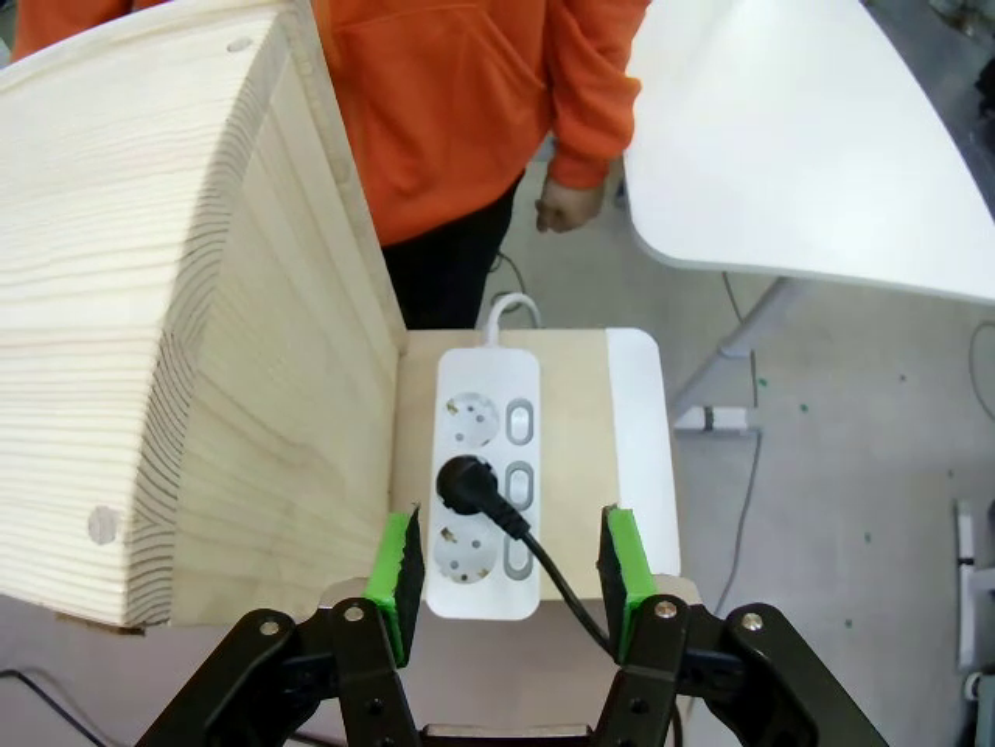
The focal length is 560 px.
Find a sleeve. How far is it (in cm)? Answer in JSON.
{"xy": [596, 147], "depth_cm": 51.7}
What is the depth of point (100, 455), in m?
0.10
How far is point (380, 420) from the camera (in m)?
0.36
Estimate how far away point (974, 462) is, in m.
1.34
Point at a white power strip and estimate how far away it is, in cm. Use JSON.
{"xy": [482, 575], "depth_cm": 32.5}
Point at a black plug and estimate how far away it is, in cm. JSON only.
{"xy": [464, 483], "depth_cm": 30.8}
